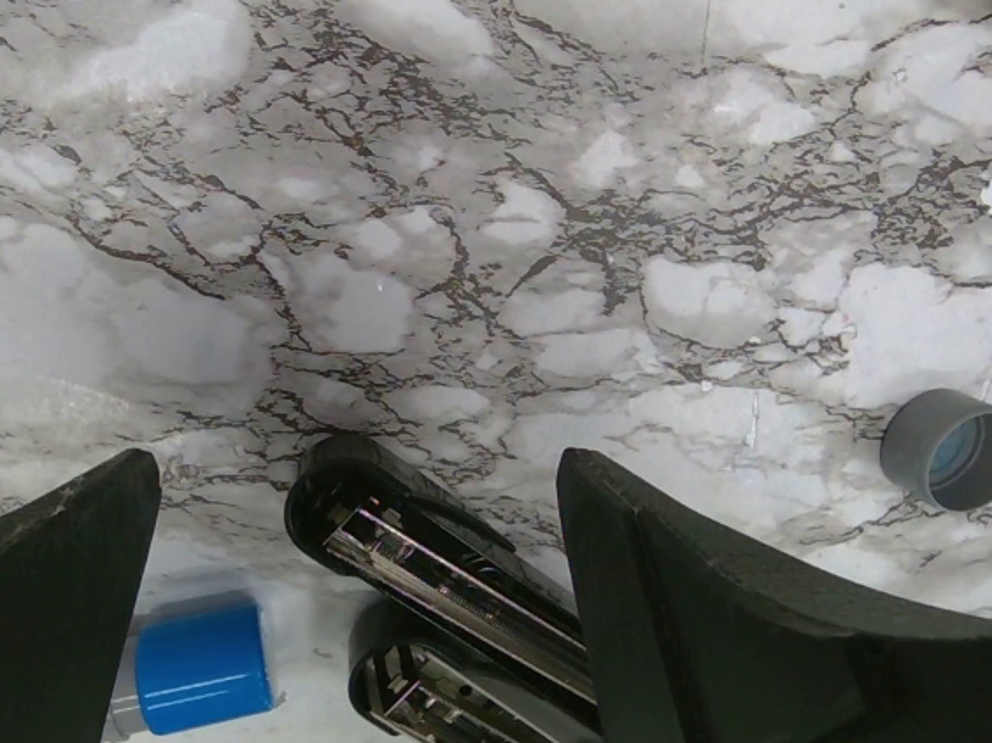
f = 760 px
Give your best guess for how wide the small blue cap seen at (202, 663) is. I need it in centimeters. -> 3.1 cm
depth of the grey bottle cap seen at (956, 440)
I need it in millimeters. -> 224 mm
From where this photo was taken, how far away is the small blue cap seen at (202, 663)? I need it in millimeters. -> 187 mm
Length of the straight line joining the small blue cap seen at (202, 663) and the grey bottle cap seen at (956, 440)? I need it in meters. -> 0.223 m
